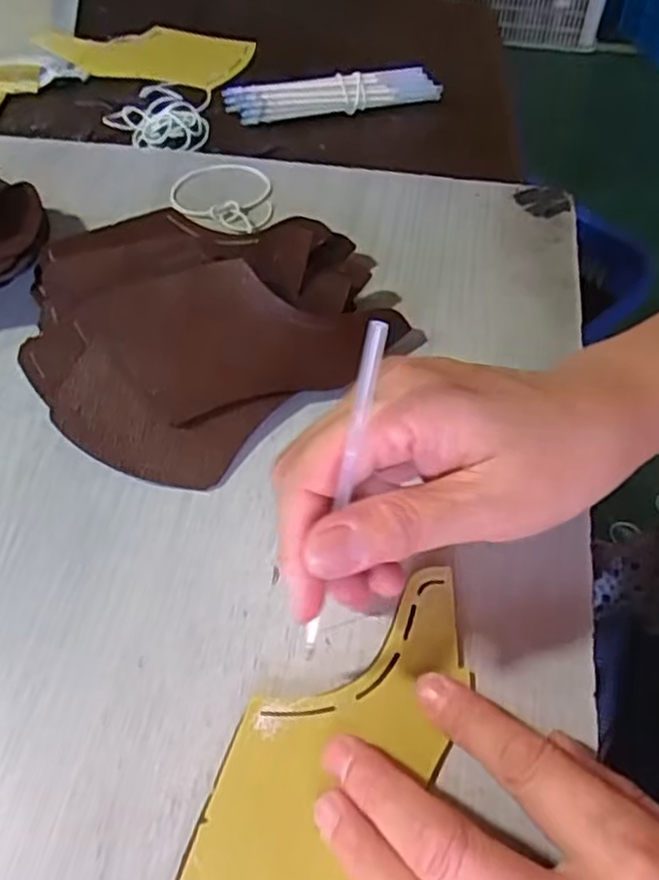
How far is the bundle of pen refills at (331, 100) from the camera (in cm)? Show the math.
Opposite edges: (224, 107), (439, 83)
True span ≈ 14.6 cm
Span in pixels = √((439 - 224)² + (107 - 83)²) = 216 px
Focal length ≈ 720 px
Depth = focal length × true span / span in pixels = 720 × 14.6 / 216 = 48.7 cm
